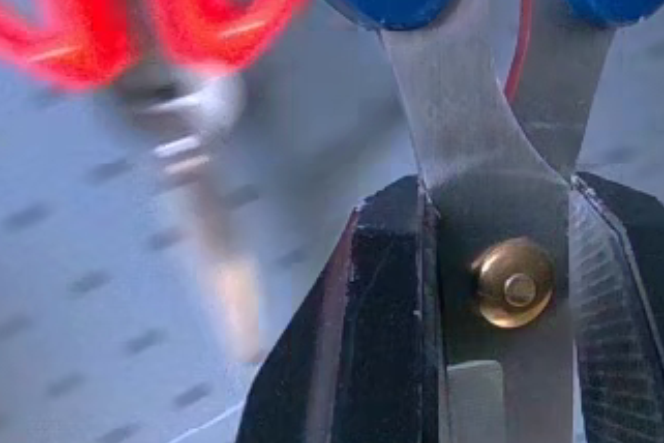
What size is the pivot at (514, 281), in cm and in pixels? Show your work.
True size ≈ 1.1 cm
Edge pixels: (512, 239), (518, 326)
Size in the image = √((518 - 512)² + (326 - 239)²) = 87 px
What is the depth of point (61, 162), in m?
0.191
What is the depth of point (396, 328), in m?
0.069
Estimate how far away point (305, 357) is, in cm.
6.9
